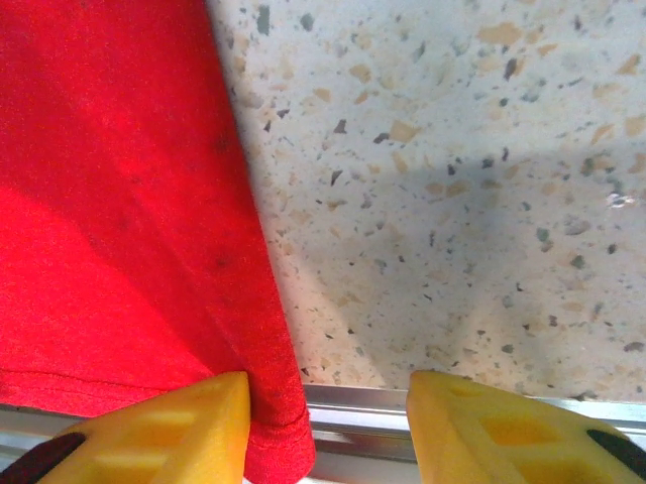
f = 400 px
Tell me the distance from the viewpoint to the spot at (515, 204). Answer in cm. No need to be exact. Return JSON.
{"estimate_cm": 6}
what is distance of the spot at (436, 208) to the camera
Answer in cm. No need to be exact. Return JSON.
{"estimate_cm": 7}
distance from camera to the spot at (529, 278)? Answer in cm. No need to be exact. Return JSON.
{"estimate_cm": 7}
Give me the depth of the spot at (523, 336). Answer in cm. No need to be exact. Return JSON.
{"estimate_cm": 7}
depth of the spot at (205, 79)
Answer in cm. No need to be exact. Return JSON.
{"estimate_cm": 7}
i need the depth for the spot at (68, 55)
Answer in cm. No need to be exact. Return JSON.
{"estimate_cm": 7}
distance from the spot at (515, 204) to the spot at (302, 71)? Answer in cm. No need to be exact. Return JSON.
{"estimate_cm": 4}
